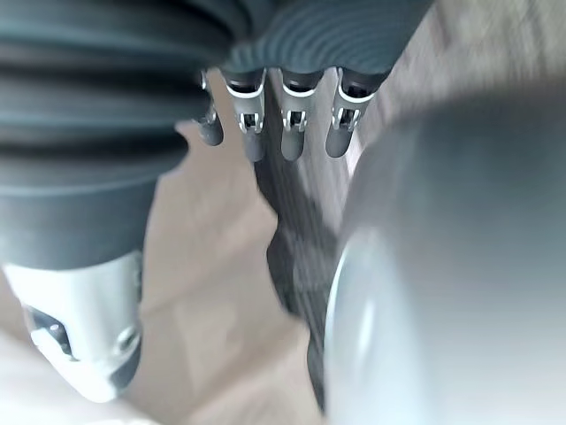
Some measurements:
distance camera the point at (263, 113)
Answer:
About 150 millimeters from the camera.
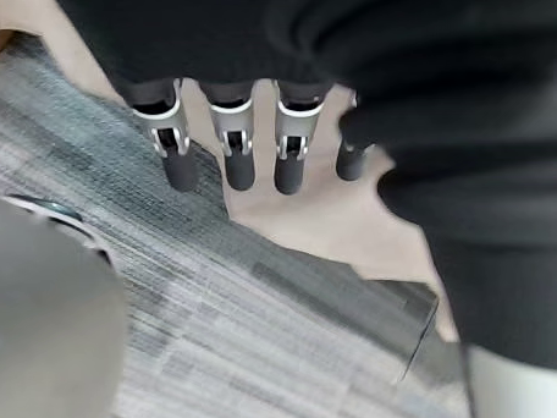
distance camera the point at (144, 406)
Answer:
About 568 millimeters from the camera.
